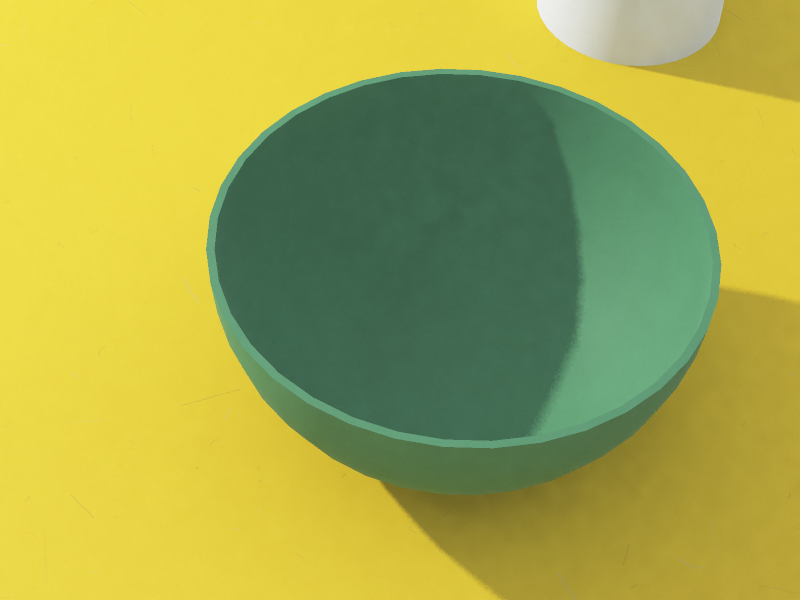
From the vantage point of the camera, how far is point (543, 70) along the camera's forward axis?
0.812 metres

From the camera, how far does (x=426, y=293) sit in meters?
0.713

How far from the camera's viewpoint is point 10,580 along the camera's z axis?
2.051ft

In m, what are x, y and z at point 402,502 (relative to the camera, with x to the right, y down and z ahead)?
(0.001, 0.075, 0.653)

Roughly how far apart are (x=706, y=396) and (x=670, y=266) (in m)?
0.058

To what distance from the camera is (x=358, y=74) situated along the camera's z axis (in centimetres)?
80.6

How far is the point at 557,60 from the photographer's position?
0.817 meters

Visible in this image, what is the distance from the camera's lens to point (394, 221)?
714mm

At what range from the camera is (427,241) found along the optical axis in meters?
0.718

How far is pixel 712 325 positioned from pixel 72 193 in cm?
27.4

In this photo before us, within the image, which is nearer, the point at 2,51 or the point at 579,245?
the point at 579,245

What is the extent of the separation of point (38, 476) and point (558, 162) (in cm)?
23.6

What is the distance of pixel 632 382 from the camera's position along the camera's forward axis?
66.1cm

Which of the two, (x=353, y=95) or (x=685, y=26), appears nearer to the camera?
(x=353, y=95)

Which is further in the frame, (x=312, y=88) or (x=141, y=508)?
(x=312, y=88)

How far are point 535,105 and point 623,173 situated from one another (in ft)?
0.144

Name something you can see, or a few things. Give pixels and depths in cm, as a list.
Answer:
- bowl [462,277]: 71.7 cm

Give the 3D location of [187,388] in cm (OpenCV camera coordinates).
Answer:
(-8.2, 3.4, 68.4)
